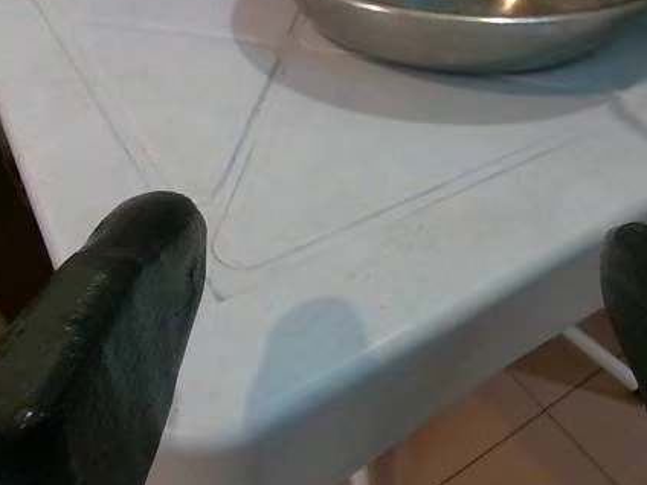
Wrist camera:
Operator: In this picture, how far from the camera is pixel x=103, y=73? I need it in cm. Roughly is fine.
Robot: 23 centimeters.
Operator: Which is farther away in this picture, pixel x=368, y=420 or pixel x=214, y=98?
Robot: Pixel x=214, y=98.
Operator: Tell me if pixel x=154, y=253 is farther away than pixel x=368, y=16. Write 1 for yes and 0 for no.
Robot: 0
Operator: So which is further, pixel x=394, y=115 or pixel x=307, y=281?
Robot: Pixel x=394, y=115.
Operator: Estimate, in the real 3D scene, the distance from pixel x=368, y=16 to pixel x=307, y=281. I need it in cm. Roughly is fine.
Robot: 9 centimeters.
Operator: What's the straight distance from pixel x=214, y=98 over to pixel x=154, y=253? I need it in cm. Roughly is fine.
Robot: 14 centimeters.
